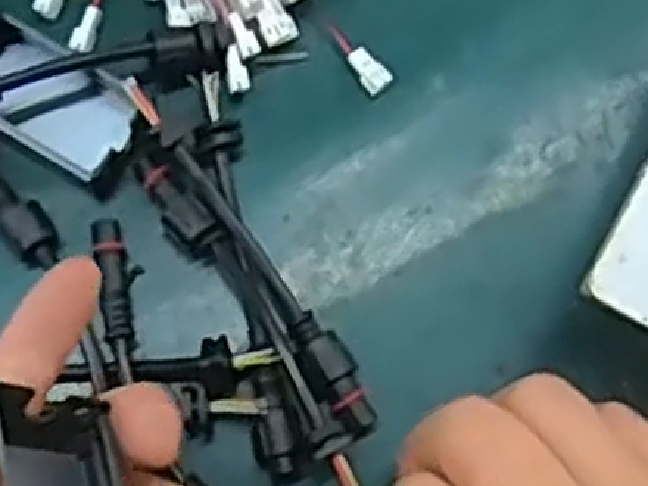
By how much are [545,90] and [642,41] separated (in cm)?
3.2

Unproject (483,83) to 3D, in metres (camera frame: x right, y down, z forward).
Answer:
(0.045, -0.045, 0.337)

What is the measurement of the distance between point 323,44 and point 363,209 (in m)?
0.050

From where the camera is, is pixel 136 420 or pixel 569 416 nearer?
pixel 136 420

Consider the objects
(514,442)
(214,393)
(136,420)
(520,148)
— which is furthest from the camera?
(520,148)

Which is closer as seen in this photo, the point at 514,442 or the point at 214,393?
the point at 514,442

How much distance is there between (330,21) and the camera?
33.7 cm

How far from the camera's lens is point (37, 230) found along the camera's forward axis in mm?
306

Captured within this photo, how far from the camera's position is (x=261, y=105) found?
331 mm

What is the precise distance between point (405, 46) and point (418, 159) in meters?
0.034

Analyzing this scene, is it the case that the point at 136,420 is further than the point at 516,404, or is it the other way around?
the point at 516,404

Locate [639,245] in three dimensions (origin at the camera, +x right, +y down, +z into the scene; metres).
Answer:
(0.076, 0.001, 0.291)

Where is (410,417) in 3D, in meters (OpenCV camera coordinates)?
(0.023, 0.046, 0.313)

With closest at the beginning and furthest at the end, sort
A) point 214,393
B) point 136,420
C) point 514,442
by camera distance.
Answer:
point 136,420 → point 514,442 → point 214,393

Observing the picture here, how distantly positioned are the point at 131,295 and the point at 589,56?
0.480 ft

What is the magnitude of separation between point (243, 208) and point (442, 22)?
8.0cm

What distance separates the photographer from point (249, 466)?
306mm

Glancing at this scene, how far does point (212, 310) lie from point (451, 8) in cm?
11.2

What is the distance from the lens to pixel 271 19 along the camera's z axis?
1.064 feet

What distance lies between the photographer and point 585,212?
1.082ft

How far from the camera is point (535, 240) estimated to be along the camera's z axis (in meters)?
0.327

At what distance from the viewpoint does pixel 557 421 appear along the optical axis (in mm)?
272

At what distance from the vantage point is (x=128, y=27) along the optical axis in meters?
0.331
